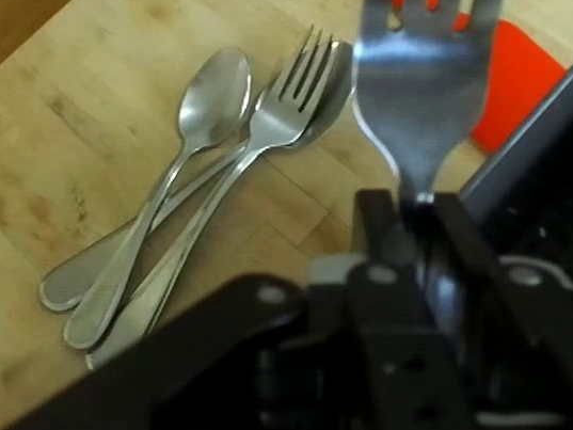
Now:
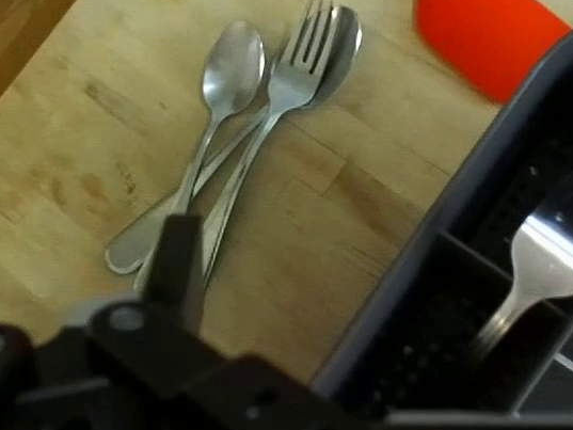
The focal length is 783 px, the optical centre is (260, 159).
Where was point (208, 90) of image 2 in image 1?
[185, 116]
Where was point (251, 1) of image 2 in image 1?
[245, 32]
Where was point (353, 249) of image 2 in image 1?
hidden
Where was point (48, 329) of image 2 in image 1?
out of view
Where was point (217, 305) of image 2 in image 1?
hidden
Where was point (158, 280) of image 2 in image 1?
on the gripper
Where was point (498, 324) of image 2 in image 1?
hidden
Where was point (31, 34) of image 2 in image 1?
hidden
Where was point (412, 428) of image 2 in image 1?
on the gripper
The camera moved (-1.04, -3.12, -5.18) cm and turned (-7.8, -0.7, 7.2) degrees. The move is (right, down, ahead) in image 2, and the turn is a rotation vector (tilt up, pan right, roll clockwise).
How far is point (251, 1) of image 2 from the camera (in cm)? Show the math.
In image 1: (245, 32)
Lens distortion: small
Without the rotation = (245, 32) rotated by (7.8, 0.7, -7.2) degrees = (231, -78)
Disparity in y = -78 − 1 = -79 px
Pixels from centre = -78 − 159 = -237 px
Depth = (focal length × move down − pixels from centre × move ahead) / disparity = (783 × (-3.12) − (-237) × (-5.18)) / (-79) = (-2442.96 − 1227.66) / (-79) = -3670.62 / (-79) = 46.5 cm
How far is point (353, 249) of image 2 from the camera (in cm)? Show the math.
In image 1: hidden, so can't triangulate
Depth by eye ≈ 41.3 cm
